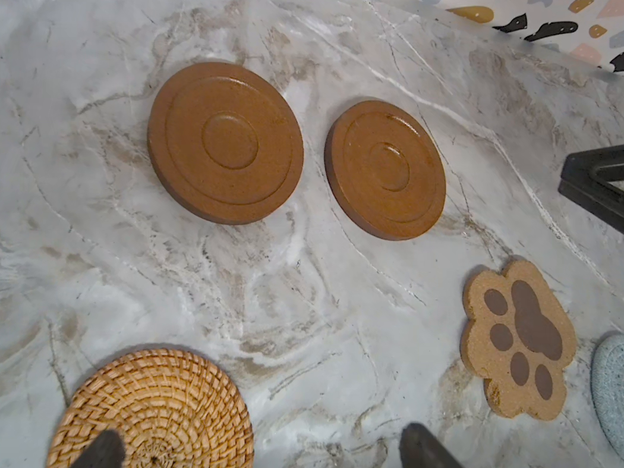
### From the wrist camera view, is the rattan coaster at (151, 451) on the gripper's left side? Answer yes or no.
Yes

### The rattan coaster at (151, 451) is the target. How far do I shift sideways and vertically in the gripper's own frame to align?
Left by 2.2 in, then down by 4.2 in

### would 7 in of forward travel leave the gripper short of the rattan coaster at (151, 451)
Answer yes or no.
No

